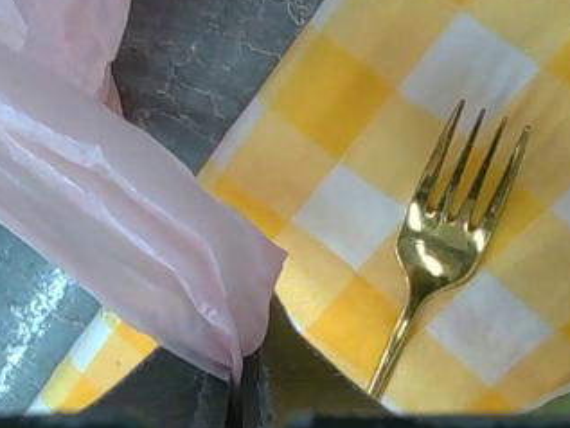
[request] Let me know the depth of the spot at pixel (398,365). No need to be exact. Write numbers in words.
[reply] Nine inches
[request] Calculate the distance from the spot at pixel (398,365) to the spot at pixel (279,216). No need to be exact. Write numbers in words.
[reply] Two inches
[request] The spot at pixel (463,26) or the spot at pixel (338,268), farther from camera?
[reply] The spot at pixel (338,268)
